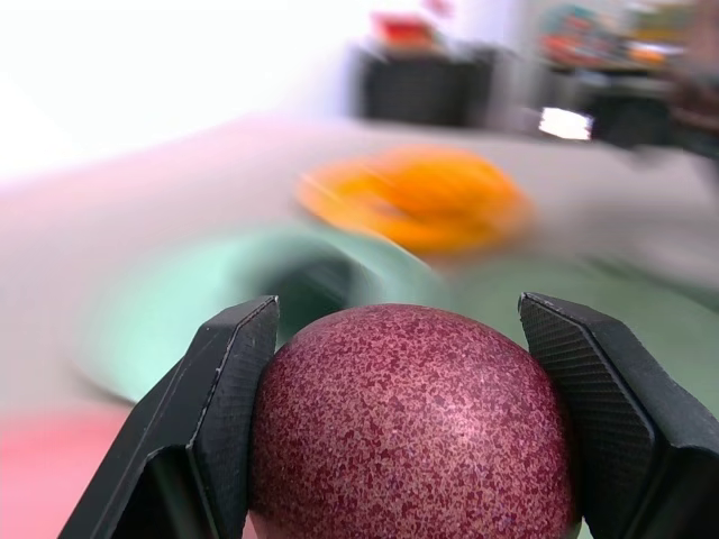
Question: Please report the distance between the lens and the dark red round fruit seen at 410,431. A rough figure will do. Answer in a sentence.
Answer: The distance from the camera to the dark red round fruit seen at 410,431 is 65 mm.

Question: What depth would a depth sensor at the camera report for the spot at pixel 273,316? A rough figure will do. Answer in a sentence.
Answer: The estimated depth of the spot at pixel 273,316 from the camera is 97 mm.

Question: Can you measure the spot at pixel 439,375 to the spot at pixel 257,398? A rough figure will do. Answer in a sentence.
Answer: A straight line from the spot at pixel 439,375 to the spot at pixel 257,398 would be 33 mm long.

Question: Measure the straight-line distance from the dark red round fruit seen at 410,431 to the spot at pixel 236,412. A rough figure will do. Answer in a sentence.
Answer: The actual distance between the dark red round fruit seen at 410,431 and the spot at pixel 236,412 is close to 28 mm.

